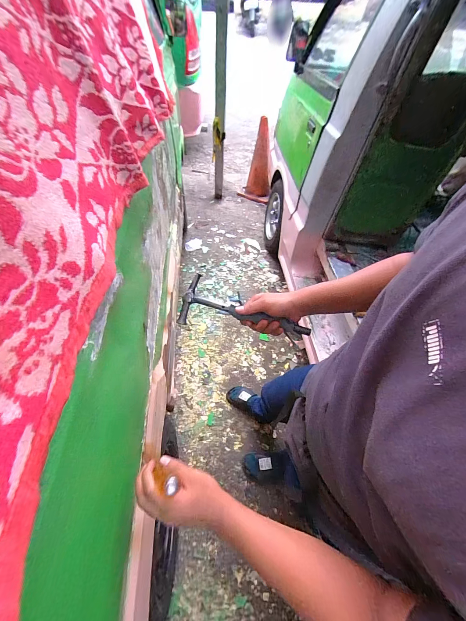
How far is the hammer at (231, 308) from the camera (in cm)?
48.9
